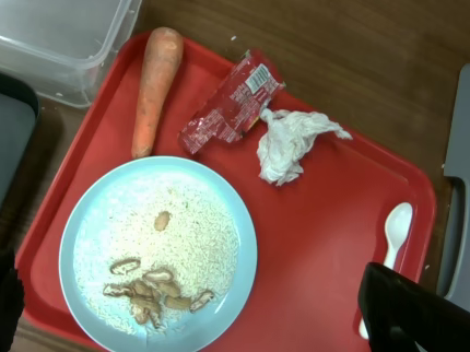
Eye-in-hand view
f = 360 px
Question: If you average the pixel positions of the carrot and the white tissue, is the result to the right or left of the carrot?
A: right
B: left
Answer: A: right

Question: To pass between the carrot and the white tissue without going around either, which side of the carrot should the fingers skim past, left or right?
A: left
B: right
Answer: B: right

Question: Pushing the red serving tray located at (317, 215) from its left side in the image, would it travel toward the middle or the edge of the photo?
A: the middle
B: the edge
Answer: B: the edge

